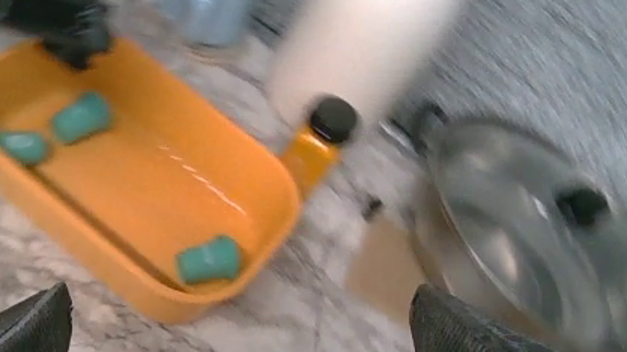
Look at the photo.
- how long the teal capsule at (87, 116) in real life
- About 4.7 cm
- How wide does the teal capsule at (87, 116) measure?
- About 2.8 cm
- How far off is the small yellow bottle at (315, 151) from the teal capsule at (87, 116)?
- About 18.3 cm
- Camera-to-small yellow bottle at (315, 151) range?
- About 47.2 cm
